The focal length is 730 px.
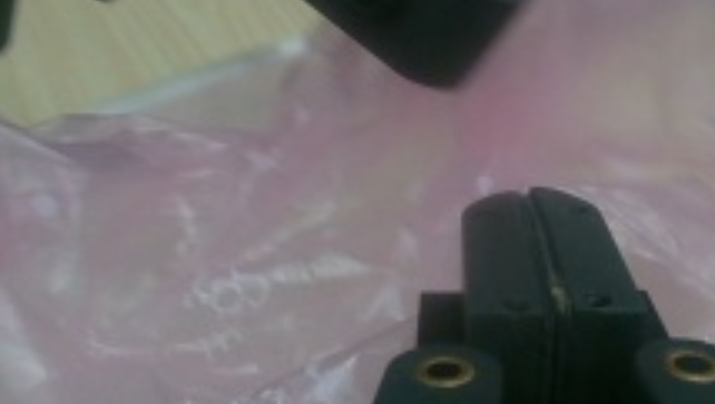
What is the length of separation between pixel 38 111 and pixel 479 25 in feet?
1.039

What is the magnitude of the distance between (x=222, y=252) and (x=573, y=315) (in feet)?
0.756

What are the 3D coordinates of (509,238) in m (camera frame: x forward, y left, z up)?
(0.098, -0.021, -0.005)

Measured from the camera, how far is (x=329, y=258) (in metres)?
0.286

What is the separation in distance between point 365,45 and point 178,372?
0.594 feet

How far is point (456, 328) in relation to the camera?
0.278 ft

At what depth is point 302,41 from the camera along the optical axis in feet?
1.408

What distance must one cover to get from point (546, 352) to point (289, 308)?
21.4 cm

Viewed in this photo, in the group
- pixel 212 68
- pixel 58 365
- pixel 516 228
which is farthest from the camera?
pixel 212 68

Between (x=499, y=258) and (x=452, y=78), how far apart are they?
51mm

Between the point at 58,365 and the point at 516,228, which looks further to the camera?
the point at 58,365

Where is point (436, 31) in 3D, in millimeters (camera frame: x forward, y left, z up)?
(129, -14, 30)

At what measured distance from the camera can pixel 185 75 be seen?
412 mm

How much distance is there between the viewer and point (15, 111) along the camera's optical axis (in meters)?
0.387

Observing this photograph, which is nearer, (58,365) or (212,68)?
(58,365)

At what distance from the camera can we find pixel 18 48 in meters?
0.418

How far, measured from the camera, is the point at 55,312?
0.287 m

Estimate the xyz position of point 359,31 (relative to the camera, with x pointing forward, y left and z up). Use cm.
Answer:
(13.5, -0.1, 3.1)

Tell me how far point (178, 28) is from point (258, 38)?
4.6 cm

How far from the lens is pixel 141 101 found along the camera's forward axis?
0.399 meters

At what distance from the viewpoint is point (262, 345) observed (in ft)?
0.923

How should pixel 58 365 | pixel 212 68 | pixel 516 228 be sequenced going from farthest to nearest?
1. pixel 212 68
2. pixel 58 365
3. pixel 516 228
